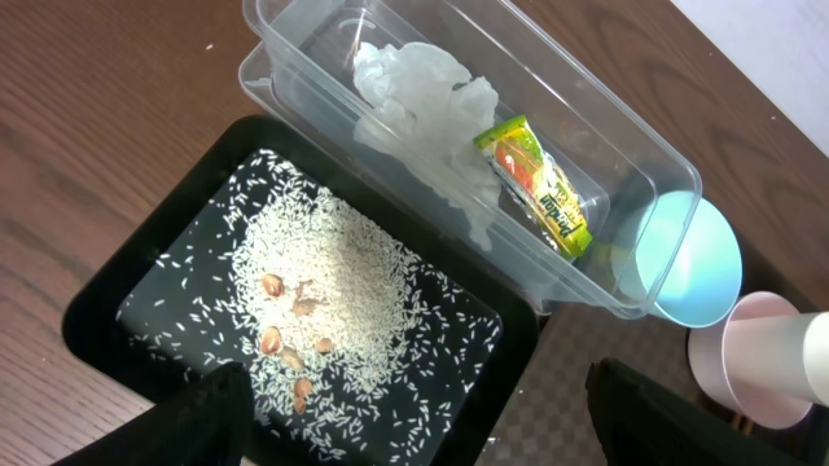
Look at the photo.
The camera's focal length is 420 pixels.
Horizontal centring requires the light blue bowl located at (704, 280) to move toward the left.
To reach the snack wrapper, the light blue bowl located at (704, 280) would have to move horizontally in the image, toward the left.
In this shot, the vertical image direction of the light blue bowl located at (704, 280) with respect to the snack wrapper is down.
